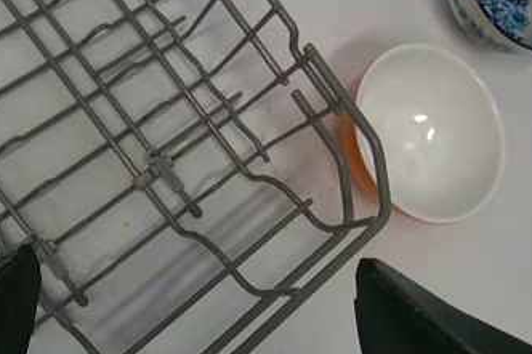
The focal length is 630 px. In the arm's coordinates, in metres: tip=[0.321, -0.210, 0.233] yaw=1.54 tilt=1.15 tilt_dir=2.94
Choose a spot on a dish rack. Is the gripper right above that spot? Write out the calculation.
Dish rack: at (42, 55)
Going straight down, the gripper lands at: (70, 312)
Gap right in the picture ~ -0.028 m
Gap up in the picture ~ 0.147 m
Picture right, in the arm's axes = (cos(yaw), sin(yaw)) = (cos(1.54), sin(1.54)) = (0.031, 1.000)
Picture up, in the arm's axes = (-sin(yaw), cos(yaw)) = (-1.000, 0.031)
Move = gap right * picture right + gap up * picture up = -0.028 * (0.031, 1.000) + 0.147 * (-1.000, 0.031) = (-0.148, -0.023) m
New position = tip + move = (0.321, -0.210) + (-0.148, -0.023) = (0.173, -0.233) m
Distance to move = sqrt((-0.148)**2 + (-0.023)**2) = 0.150 m
Lined up (within 0.02 m)? 0.150 >= 0.02, so no
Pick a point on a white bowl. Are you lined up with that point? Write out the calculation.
White bowl: at (431, 111)
Going straight down, the gripper lands at: (70, 312)
Gap right in the picture ~ 0.238 m
Gap up in the picture ~ 0.145 m
Picture right, in the arm's axes = (cos(yaw), sin(yaw)) = (cos(1.54), sin(1.54)) = (0.031, 1.000)
Picture up, in the arm's axes = (-sin(yaw), cos(yaw)) = (-1.000, 0.031)
Move = gap right * picture right + gap up * picture up = 0.238 * (0.031, 1.000) + 0.145 * (-1.000, 0.031) = (-0.138, 0.242) m
New position = tip + move = (0.321, -0.210) + (-0.138, 0.242) = (0.183, 0.032) m
Distance to move = sqrt((-0.138)**2 + 0.242**2) = 0.279 m
Lined up (within 0.02 m)? 0.279 >= 0.02, so no
